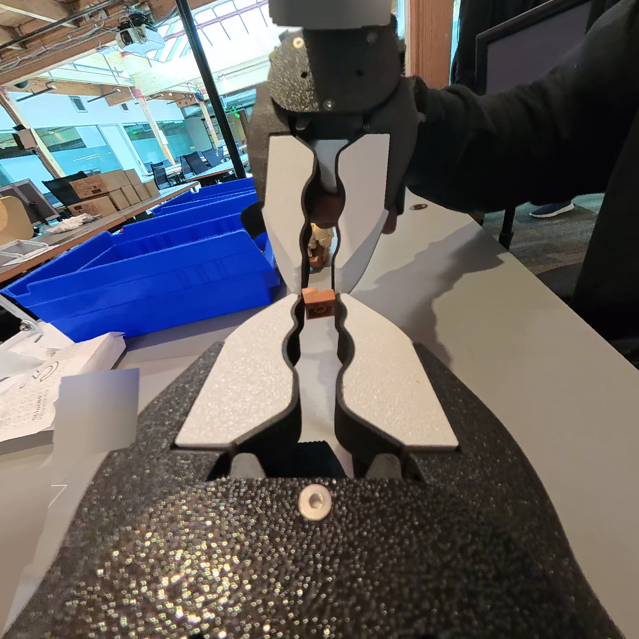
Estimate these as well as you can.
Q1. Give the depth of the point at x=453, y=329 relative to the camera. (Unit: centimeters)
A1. 24.5 cm

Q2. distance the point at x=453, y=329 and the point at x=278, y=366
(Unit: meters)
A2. 0.211 m

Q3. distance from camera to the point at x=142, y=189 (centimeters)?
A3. 244.5 cm

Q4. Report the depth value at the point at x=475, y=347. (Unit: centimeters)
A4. 22.3 cm

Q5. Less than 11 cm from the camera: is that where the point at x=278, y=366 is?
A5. yep

